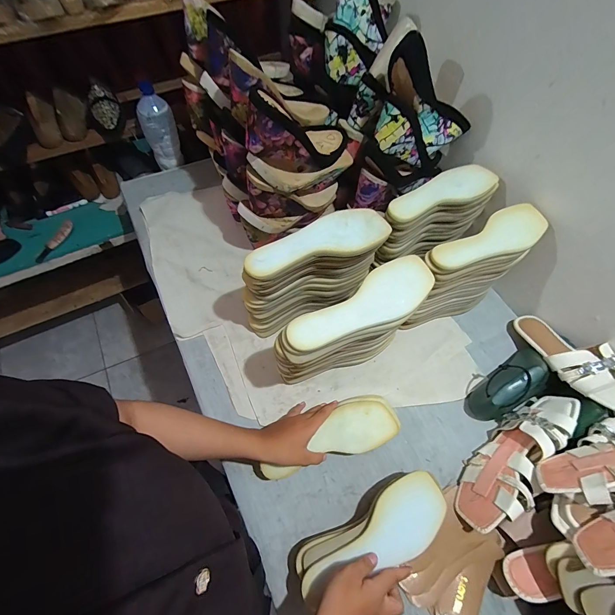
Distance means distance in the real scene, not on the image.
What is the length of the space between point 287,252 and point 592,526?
55.5cm

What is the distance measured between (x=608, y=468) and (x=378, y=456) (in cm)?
30.6

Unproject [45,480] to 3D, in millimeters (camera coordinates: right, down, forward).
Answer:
(-163, 107, 187)

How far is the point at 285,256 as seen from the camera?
1.626 ft

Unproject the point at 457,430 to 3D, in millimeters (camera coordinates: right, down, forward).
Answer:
(275, 229, 594)

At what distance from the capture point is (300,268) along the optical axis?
0.524m

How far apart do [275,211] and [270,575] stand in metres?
0.621

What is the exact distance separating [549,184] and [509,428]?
42.3 centimetres

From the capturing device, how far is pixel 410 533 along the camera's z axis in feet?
1.461

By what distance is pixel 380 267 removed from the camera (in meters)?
0.498

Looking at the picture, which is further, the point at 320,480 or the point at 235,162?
the point at 235,162

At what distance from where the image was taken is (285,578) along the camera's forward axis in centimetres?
45.8

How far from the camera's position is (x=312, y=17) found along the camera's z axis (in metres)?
0.647

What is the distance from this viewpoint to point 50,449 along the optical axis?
0.203 meters

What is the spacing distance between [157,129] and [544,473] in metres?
1.058

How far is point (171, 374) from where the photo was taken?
1366 mm

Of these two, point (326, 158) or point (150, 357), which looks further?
point (150, 357)

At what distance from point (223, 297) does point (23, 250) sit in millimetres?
637

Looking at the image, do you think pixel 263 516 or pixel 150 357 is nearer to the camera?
pixel 263 516

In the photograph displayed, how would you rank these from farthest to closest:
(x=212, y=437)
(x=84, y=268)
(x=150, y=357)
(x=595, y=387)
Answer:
(x=150, y=357), (x=84, y=268), (x=595, y=387), (x=212, y=437)

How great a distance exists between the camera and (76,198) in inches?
36.33

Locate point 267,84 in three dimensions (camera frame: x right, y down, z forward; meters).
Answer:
(-0.067, -0.362, 0.532)

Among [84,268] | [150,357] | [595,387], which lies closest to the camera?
[595,387]
